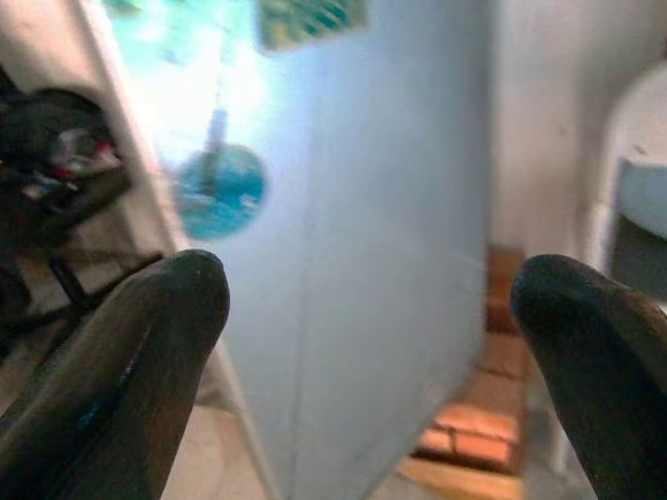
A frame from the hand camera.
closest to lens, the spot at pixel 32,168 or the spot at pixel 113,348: the spot at pixel 113,348
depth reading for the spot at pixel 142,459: 68 millimeters
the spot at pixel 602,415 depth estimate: 73 millimeters
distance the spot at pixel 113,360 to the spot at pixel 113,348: 2 millimeters
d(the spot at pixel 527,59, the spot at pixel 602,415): 978 millimeters
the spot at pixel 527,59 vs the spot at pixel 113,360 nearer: the spot at pixel 113,360
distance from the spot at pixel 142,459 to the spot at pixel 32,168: 1221 millimeters
